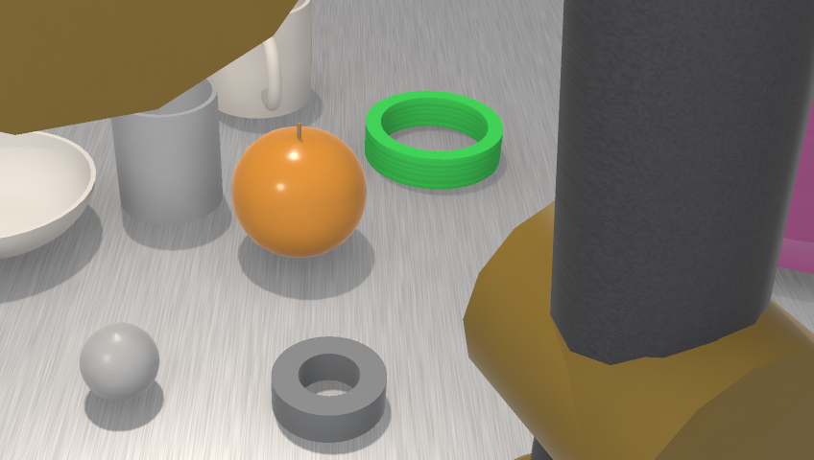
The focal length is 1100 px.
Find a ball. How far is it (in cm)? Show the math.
Pixel: (119, 361)
Opposite edges: (80, 361), (159, 361)
Span in the image = 159 − 80 = 79 px
Physical span ≈ 3.9 cm
Distance = focal length × physical span ÷ span in the image = 1100 × 3.9 ÷ 79 = 54.3 cm
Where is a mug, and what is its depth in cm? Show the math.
Pixel: (171, 158)
Opposite edges: (116, 159), (220, 147)
Span in the image = √((220 − 116)² + (159 − 147)²) = 105 px
Physical span ≈ 6.4 cm
Distance = focal length × physical span ÷ span in the image = 1100 × 6.4 ÷ 105 = 67.0 cm
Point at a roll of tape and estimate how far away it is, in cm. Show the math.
Pixel: (328, 411)
Opposite edges: (272, 389), (385, 389)
Span in the image = 385 − 272 = 113 px
Physical span ≈ 5.7 cm
Distance = focal length × physical span ÷ span in the image = 1100 × 5.7 ÷ 113 = 55.5 cm
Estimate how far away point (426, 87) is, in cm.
86.8
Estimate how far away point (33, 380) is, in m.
0.576
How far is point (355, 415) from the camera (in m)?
0.545
